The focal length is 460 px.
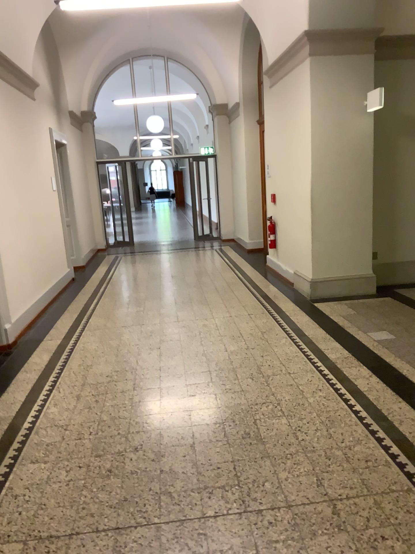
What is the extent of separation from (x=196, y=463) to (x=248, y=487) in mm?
346

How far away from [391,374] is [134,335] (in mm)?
2457

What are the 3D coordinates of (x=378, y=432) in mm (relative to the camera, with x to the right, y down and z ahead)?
(987, 913, 2658)

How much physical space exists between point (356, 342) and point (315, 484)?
6.75 feet

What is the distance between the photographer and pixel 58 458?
262 cm

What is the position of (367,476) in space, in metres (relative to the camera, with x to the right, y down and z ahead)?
(0.80, 1.01, 2.31)

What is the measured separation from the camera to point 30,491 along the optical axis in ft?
7.75

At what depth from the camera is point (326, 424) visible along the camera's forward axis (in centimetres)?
280

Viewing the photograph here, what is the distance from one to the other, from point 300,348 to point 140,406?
158 cm

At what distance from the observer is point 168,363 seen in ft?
12.8

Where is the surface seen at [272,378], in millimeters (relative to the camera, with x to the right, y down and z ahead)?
(487, 786, 3484)

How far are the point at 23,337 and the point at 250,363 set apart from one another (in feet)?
8.59

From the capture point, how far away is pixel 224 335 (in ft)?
14.7

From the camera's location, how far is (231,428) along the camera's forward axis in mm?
2822

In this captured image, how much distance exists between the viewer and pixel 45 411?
3.20 meters

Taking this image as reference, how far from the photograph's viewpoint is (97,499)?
2.26 m

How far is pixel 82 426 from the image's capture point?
9.69 feet
